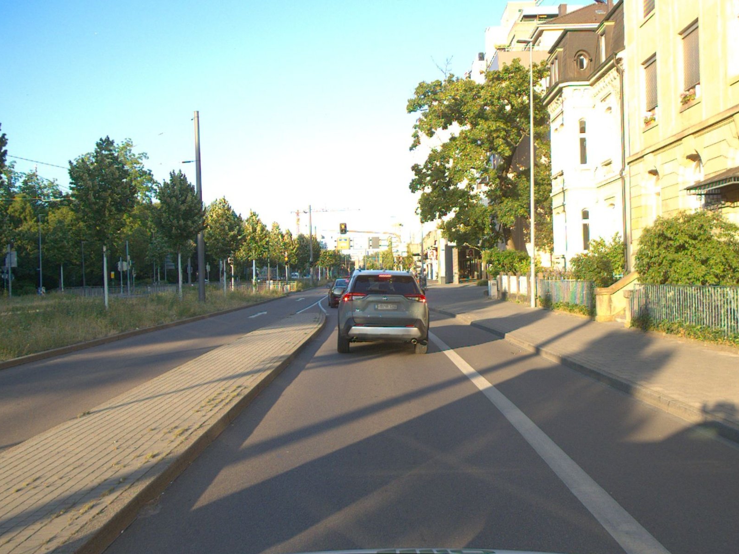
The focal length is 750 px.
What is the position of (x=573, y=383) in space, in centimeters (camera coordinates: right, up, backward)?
(308, -153, -1114)

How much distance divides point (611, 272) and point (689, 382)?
15046 millimetres

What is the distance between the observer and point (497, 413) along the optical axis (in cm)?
854

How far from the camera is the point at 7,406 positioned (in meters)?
9.92

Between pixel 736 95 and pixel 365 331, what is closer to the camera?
pixel 365 331

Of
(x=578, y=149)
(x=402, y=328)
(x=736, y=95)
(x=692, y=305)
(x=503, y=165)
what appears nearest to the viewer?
(x=402, y=328)

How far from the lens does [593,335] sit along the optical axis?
17.1 m

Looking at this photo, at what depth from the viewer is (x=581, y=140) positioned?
37.1m

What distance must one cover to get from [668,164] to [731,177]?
716 centimetres

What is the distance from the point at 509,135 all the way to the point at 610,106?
15.2 m

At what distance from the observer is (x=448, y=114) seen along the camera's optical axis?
1705 inches

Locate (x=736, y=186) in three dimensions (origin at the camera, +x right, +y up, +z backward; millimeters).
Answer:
(10294, 2412, -20549)

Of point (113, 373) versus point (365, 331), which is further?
point (365, 331)

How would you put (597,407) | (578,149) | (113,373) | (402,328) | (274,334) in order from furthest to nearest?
(578,149) → (274,334) → (402,328) → (113,373) → (597,407)

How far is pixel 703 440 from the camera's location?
7.11m

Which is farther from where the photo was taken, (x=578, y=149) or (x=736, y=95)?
(x=578, y=149)

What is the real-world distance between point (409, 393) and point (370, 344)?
14.5 feet

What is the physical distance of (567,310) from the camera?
24755mm

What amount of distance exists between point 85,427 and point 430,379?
5272 mm

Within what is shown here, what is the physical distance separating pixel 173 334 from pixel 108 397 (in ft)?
37.1

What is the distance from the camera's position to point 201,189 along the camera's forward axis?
39.8 m

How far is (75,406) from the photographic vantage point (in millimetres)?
9796

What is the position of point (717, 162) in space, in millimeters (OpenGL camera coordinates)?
(10155, 3175, -21376)
